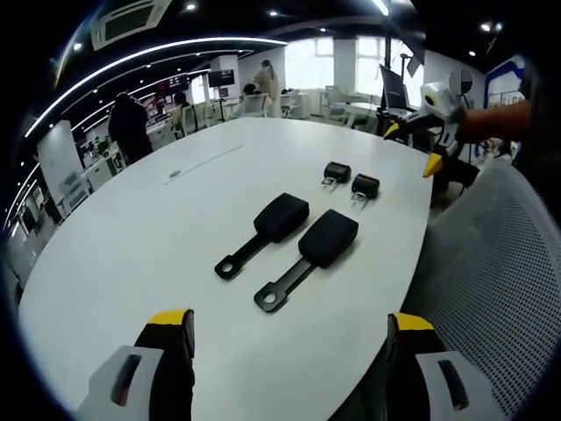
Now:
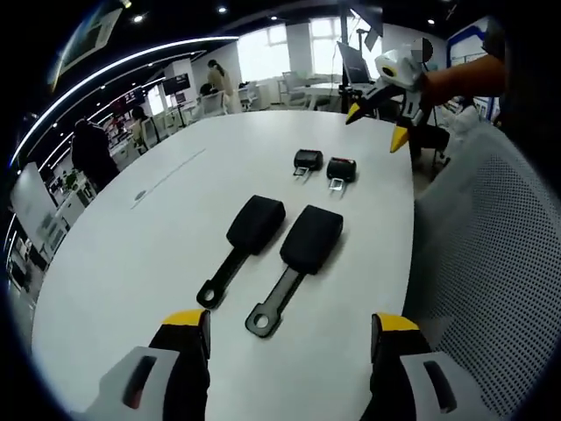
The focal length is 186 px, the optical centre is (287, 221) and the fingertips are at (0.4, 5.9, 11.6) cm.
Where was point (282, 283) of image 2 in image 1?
[294, 270]
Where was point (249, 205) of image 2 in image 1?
[278, 200]
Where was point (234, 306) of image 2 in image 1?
[247, 281]
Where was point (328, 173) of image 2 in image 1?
[353, 187]
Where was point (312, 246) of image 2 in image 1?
[328, 242]
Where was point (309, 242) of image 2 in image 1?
[326, 239]
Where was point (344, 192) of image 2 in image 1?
[364, 206]
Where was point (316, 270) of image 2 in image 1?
[327, 265]
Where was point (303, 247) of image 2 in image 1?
[319, 243]
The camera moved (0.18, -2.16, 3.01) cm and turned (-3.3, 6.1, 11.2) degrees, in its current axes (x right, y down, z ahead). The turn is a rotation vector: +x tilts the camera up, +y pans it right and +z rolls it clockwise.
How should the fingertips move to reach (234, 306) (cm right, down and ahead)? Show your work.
Same point in image 1: (247, 281)
Lens distortion: too large to triangulate
Estimated depth ≈ 18.3 cm
Right of the camera ≈ -5.8 cm
Down from the camera ≈ 9.3 cm
Offset = (right, down, depth) − fingertips = (-5.8, 9.3, 18.3) − (0.4, 5.9, 11.6) = (-6.2, 3.4, 6.7) cm
If I closed now, would that point be between the fingertips? no
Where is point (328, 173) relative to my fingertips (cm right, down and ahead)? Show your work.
Same point in image 1: (353, 187)
Lens distortion: small
Without the rotation = (353, 187) rotated by (3.3, -6.1, -11.2) degrees = (324, 167)
Shift in y = 167 − 173 = -6 px, too small to triangulate
Estimated depth ≈ 30.9 cm
Right of the camera ≈ 7.1 cm
Down from the camera ≈ -8.4 cm
Offset = (right, down, depth) − fingertips = (7.1, -8.4, 30.9) − (0.4, 5.9, 11.6) = (6.7, -14.3, 19.3) cm
If I closed now, would that point be between the fingertips? no
